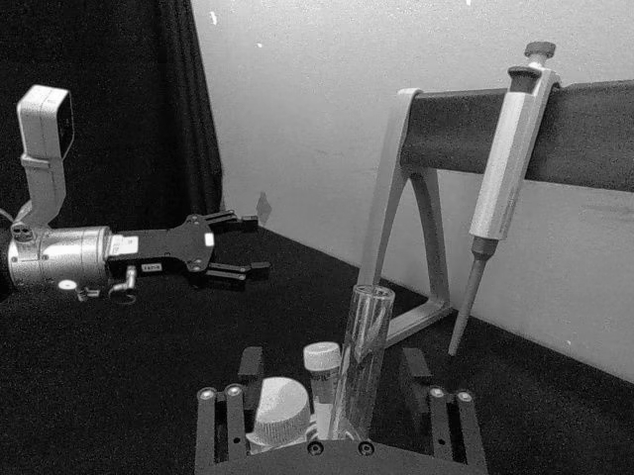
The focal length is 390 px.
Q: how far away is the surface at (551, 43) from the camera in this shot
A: approx. 0.253 m
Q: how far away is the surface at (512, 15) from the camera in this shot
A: approx. 0.378 m
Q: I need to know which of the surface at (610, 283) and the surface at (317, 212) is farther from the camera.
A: the surface at (317, 212)
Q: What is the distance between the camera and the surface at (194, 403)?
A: approx. 0.356 m
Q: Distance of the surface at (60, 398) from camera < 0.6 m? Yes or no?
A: yes
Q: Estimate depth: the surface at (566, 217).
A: approx. 0.382 m
